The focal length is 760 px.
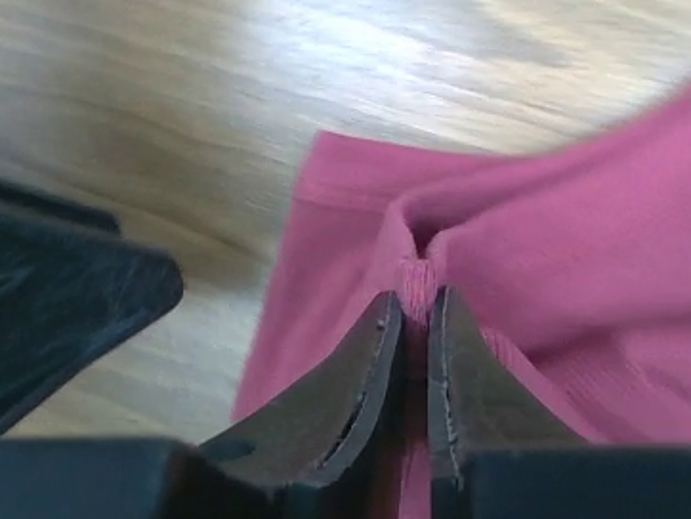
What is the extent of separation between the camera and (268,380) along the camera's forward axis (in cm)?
21.9

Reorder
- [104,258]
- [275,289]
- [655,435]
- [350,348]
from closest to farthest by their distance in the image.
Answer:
[350,348]
[104,258]
[655,435]
[275,289]

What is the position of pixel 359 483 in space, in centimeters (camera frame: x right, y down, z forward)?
(0.1, 2.1, 7.2)

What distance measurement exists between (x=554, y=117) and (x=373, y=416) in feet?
0.440

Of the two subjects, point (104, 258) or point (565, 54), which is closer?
point (104, 258)

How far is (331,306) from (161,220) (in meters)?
0.056

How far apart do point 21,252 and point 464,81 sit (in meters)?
0.115

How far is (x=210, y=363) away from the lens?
22.8 cm

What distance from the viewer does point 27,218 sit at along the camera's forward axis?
0.496 ft

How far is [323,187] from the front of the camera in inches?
8.18

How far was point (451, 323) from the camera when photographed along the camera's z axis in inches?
4.80

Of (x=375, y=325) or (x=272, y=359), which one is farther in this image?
(x=272, y=359)

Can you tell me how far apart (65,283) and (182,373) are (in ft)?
0.251

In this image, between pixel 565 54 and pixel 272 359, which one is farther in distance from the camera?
pixel 272 359

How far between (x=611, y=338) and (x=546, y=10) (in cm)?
9.0

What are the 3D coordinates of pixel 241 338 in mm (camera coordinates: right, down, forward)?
(-29, 22, 225)

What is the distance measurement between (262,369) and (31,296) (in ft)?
0.257

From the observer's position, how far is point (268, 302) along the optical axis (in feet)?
0.708

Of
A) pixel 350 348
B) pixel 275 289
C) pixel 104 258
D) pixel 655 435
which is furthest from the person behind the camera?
pixel 275 289

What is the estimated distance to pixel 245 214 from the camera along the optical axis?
21.9 centimetres

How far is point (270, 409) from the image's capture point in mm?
92

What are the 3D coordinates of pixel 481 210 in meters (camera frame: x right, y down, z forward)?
(0.037, -0.013, 0.200)

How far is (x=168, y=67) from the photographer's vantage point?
21.7 centimetres
